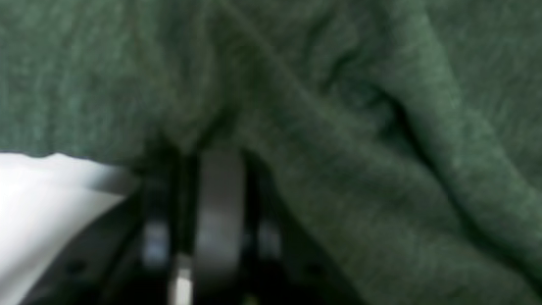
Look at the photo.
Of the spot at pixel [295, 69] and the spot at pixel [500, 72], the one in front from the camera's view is the spot at pixel [295, 69].
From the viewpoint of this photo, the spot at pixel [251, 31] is 14.0 cm away.
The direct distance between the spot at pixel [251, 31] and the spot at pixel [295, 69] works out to 1.7 cm.
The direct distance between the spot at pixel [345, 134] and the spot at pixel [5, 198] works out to 9.1 cm.
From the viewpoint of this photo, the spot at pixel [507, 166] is 16.6 cm away.
